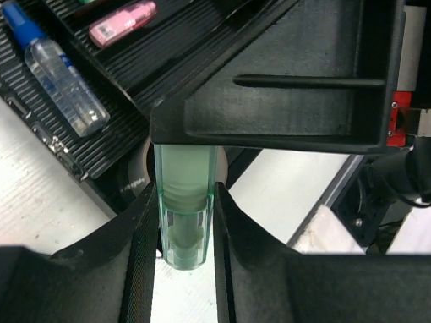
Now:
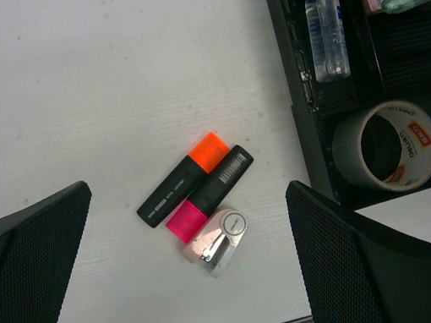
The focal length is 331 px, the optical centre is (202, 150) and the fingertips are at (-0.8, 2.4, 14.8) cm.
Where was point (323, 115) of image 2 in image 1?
[97, 176]
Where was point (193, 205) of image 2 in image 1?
out of view
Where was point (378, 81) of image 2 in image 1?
[137, 113]
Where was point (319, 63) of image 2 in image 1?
[73, 119]
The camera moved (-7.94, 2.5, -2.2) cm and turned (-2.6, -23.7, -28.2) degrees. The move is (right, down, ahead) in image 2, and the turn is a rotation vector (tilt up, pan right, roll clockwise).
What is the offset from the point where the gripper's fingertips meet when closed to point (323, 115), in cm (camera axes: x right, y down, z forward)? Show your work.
Match in image 1: (97, 176)
Lens distortion: small
Corrected for the turn = (97, 176) rotated by (2.6, 23.7, 28.2) degrees = (236, 143)
Shift in x = 236 - 323 = -87 px
Pixels from centre = 236 - 202 = 34 px
Depth = (focal length * move right - pixels from centre * move ahead) / shift = (331 * (-7.94) - 34 * (-2.2)) / (-87) = (-2628.14 - (-74.8)) / (-87) = -2553.34 / (-87) = 29.3 cm
Right of the camera = (x - centre x) * depth / focal length = (323 - 202) * 29.3 / 331 = 10.7 cm
Down from the camera = (y - centre y) * depth / focal length = (115 - 150) * 29.3 / 331 = -3.1 cm
Offset = (right, down, depth) - fingertips = (10.7, -3.1, 29.3) - (-0.8, 2.4, 14.8) = (11.5, -5.5, 14.5) cm
Between the fingers? no
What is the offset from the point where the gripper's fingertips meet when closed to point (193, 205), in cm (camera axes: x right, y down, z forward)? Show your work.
Match in image 1: out of view, so can't triangulate
Depth by eye ~ 30.6 cm
Right of the camera = (x - centre x) * depth / focal length = (193 - 202) * 30.6 / 331 = -0.8 cm
Down from the camera = (y - centre y) * depth / focal length = (205 - 150) * 30.6 / 331 = 5.1 cm
Offset = (right, down, depth) - fingertips = (-0.8, 5.1, 30.6) - (-0.8, 2.4, 14.8) = (0.0, 2.7, 15.8) cm
Between the fingers? no
